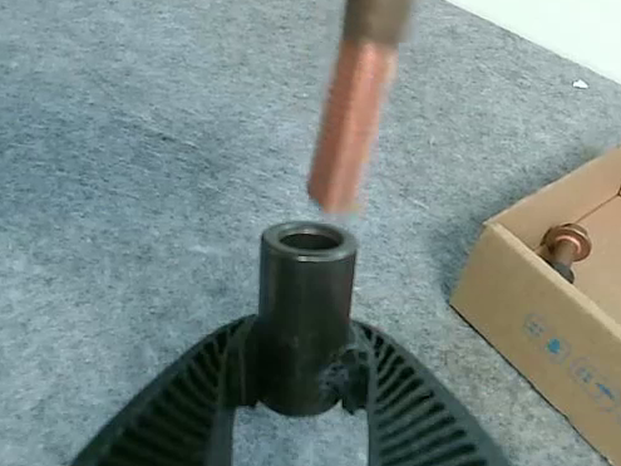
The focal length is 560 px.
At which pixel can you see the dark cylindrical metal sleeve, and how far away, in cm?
(309, 300), 10.5 cm

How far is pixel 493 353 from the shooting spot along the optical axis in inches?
9.33

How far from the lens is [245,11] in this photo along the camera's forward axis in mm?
427

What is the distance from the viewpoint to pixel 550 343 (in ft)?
0.69

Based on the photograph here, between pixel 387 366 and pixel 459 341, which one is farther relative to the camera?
pixel 459 341

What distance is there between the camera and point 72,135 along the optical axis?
0.30m

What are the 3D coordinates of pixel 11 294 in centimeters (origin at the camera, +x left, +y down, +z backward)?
(11.9, 2.5, -23.3)

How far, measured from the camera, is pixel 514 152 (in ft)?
1.12

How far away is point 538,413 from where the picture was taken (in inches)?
8.66

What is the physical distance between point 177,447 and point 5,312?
0.557ft

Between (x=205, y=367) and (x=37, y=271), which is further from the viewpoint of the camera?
(x=37, y=271)

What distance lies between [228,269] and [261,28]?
229 millimetres

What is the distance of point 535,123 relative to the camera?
1.203 ft

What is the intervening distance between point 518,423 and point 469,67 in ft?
0.91

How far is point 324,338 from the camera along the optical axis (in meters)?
0.11

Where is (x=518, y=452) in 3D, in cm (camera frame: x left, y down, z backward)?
(-7.7, 8.1, -20.8)

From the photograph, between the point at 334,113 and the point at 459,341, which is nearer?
the point at 334,113

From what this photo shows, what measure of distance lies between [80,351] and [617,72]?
41.5 centimetres
